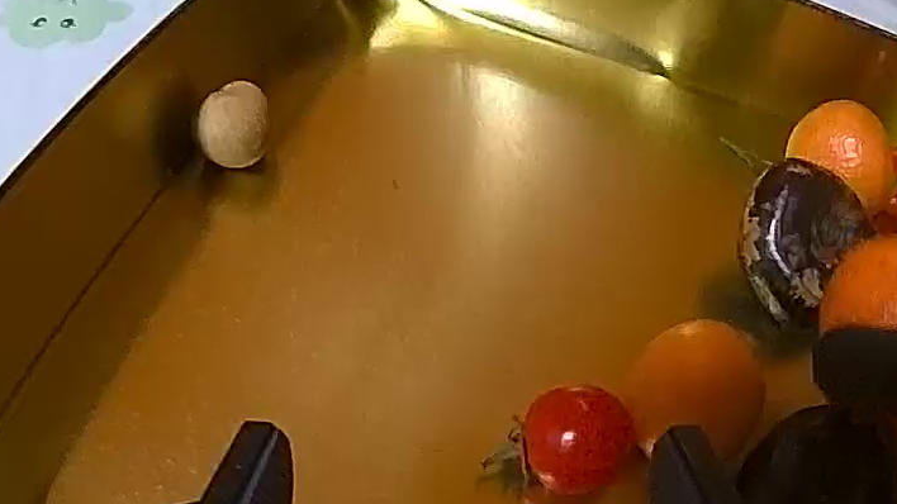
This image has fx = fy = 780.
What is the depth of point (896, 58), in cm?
26.5
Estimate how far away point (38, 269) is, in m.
0.180
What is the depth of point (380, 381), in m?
0.200
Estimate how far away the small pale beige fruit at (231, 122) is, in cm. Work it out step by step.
True size ~ 2.7 cm
Edges: (227, 168), (236, 81)
Apparent size = sqrt((236 - 227)**2 + (168 - 81)**2) = 87 px
Distance = focal length * true size / apparent size = 780 * 2.7 / 87 = 24.2 cm
